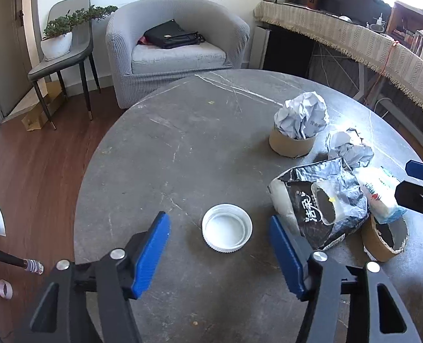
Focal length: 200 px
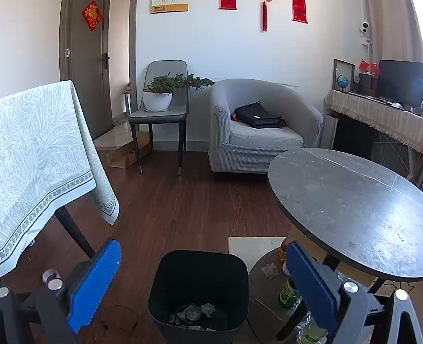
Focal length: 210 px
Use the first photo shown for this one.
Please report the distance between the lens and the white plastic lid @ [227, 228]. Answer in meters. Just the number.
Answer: 0.126
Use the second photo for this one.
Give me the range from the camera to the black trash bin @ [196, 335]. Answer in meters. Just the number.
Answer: 0.342
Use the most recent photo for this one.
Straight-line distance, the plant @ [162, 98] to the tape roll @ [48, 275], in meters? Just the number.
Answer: 1.271
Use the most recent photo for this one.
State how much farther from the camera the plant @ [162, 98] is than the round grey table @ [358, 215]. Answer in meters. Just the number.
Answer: 1.097
